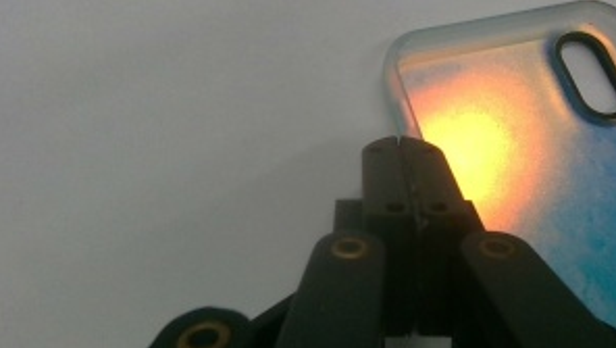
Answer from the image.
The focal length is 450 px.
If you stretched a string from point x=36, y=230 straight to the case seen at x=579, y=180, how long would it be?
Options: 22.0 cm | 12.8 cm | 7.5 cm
12.8 cm
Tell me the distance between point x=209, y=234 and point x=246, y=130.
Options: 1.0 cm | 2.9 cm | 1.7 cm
2.9 cm
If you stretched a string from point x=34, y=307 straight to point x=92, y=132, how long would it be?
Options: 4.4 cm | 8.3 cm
4.4 cm
